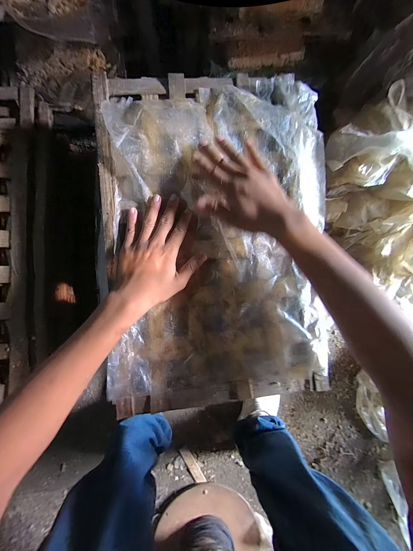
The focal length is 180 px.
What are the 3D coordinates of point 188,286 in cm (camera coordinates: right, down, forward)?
(-3.0, 1.7, 29.5)

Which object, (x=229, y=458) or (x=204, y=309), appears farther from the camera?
(x=229, y=458)

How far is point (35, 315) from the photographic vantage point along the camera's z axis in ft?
1.170

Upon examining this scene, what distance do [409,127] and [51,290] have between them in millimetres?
866

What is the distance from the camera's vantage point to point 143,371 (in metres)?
0.277

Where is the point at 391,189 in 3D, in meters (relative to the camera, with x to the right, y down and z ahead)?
(0.528, -0.245, 0.526)

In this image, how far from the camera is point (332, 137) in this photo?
467 millimetres

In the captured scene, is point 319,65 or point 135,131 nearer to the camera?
point 135,131

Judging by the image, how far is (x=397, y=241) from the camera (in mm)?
571

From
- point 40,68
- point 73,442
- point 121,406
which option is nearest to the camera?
point 121,406

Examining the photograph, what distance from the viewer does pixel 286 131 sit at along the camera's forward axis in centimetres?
31.5

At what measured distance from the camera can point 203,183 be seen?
30.5 cm

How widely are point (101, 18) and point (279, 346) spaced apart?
728 mm

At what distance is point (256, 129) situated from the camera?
31.2 centimetres

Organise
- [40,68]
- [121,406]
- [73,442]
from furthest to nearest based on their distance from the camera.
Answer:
[73,442], [40,68], [121,406]

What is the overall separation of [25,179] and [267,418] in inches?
30.87

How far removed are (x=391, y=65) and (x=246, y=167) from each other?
56.8 cm

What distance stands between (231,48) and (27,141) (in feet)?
1.792

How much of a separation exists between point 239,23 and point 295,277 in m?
0.591

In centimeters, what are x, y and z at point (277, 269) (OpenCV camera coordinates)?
(11.6, -1.0, 30.1)

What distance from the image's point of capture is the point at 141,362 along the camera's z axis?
278mm

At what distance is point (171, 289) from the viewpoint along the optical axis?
267 millimetres

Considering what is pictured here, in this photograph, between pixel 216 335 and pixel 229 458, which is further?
pixel 229 458
